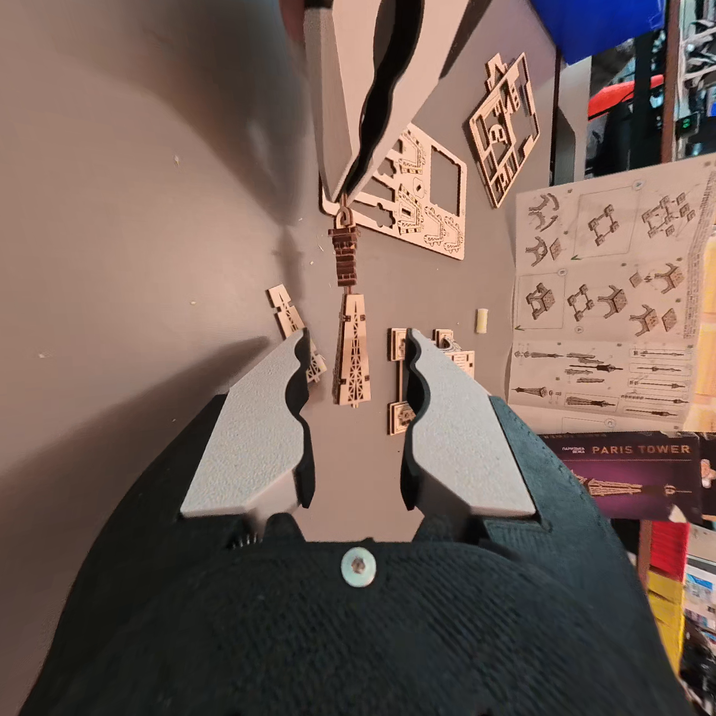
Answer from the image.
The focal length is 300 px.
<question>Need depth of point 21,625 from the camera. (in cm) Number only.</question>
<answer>11.0</answer>
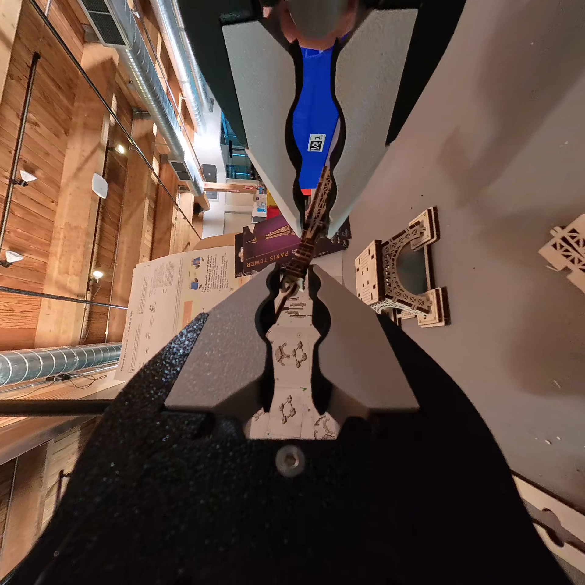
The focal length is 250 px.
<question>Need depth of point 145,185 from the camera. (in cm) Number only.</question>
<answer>454.9</answer>
